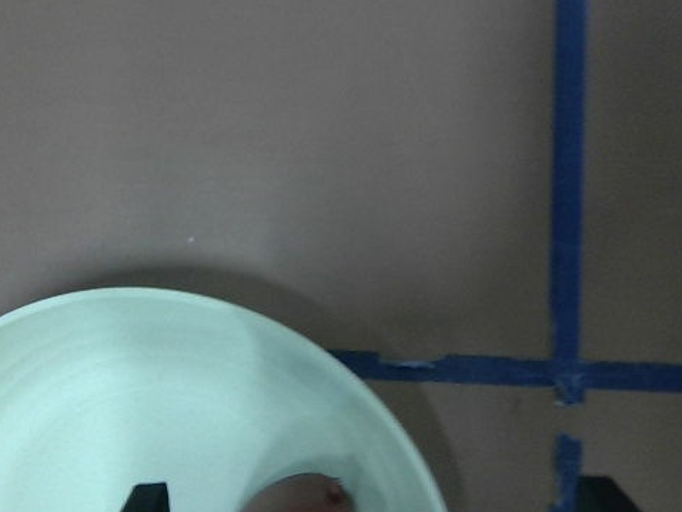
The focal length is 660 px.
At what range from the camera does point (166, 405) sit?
0.213 m

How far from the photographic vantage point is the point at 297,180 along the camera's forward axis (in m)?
0.208

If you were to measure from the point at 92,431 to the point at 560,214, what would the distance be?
166 millimetres

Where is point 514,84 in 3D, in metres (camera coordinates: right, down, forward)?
(0.052, -0.052, 0.202)

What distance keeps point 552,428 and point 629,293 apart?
4.9 cm

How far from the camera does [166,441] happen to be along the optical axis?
0.214 metres

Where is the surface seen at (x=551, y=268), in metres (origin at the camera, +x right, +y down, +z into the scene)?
(0.065, 0.004, 0.208)

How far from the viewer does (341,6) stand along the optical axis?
0.662 feet

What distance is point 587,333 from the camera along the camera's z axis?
20.9 cm

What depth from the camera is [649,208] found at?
8.05 inches

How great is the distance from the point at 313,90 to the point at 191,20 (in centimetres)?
4.3

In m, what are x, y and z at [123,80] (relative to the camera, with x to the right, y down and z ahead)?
(-0.069, -0.055, 0.207)

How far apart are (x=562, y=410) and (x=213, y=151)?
137 millimetres

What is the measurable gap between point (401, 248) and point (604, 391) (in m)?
0.078

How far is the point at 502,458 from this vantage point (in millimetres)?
212

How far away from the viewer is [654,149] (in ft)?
0.664

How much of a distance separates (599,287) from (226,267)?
11.7 centimetres

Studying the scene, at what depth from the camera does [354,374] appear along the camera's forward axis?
0.698 ft
